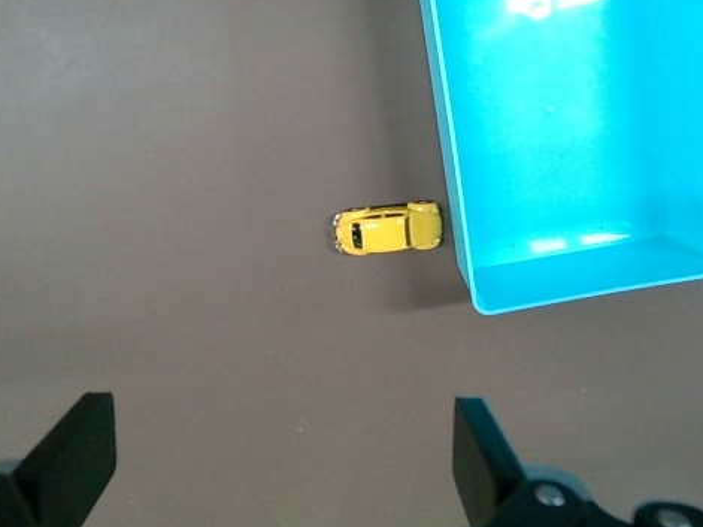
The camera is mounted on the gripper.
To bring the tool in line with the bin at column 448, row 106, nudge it right.
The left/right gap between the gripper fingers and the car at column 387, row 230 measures 0.07m to the right.
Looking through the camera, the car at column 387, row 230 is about 0.57m away.
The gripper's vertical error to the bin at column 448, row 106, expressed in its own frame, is 0.10m up.
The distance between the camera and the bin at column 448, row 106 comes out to 0.50m.
